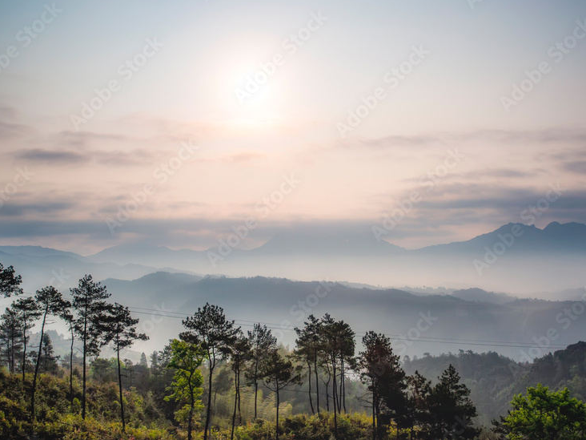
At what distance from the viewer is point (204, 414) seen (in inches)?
3038

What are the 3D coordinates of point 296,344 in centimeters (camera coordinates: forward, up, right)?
(6189, -1676, 62)

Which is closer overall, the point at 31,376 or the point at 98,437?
the point at 98,437

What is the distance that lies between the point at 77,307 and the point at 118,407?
881 inches

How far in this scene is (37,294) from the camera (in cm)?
5158

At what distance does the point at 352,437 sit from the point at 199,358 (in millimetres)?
21778

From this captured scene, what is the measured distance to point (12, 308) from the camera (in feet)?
221

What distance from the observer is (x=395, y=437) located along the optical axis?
2212 inches

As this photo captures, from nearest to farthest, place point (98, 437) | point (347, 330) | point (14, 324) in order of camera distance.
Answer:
point (98, 437), point (347, 330), point (14, 324)

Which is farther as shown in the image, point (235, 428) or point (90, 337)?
point (235, 428)

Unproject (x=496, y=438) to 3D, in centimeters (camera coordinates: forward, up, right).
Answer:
(7182, -3536, 3294)

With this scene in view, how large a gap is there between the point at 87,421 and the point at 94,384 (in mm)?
27005

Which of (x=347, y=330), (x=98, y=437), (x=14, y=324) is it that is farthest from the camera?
(x=14, y=324)

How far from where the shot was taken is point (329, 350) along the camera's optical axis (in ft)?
183

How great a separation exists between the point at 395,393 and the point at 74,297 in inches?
1419

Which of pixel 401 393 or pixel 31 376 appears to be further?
pixel 31 376

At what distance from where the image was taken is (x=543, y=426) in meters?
38.3

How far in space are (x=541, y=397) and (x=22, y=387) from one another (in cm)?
5704

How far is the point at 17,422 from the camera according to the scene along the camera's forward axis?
44.4 meters

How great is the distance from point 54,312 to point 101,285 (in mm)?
6726

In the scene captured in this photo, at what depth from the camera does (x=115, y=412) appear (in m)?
64.8

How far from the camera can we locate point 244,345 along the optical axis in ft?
186

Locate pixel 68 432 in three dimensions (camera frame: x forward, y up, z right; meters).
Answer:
(45.63, -20.30, -21.27)
